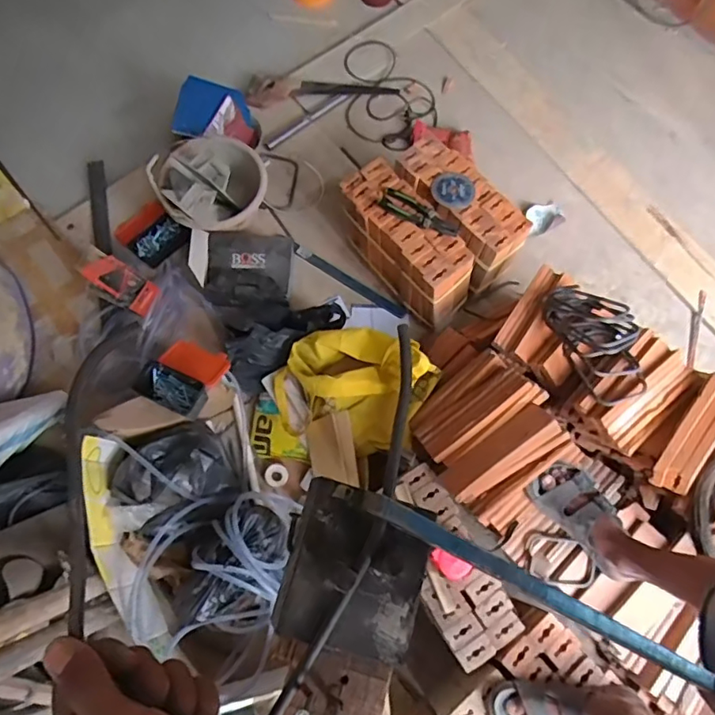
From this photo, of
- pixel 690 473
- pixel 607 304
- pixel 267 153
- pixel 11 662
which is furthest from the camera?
pixel 267 153

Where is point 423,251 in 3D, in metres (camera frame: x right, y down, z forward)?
(0.145, -0.234, 1.211)

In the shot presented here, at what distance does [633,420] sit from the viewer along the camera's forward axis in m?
1.005

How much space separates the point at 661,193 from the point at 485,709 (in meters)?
1.363

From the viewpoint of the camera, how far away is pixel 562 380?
3.581ft

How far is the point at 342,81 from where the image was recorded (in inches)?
63.53

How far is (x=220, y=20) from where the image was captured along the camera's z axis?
5.364 feet

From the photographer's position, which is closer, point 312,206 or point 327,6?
point 312,206

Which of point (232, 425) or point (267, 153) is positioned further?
point (267, 153)

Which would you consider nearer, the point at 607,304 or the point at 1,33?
the point at 607,304

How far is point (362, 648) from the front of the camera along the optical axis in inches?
12.66

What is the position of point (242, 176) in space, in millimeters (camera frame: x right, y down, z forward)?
(-286, -449, 1366)

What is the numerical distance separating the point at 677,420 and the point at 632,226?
0.702 m

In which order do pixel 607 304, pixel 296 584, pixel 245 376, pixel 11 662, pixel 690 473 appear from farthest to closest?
pixel 245 376 > pixel 607 304 > pixel 690 473 > pixel 11 662 > pixel 296 584

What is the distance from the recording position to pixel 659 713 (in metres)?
1.052

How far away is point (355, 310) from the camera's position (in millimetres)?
1419

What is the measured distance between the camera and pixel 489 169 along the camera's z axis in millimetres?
1509

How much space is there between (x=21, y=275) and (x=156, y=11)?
1.043 m

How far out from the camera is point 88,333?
1.335 meters

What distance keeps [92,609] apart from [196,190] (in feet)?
2.920

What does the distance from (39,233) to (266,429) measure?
2.600ft

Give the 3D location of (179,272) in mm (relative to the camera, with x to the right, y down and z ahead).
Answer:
(-429, -205, 1323)

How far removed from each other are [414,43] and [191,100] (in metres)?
0.701
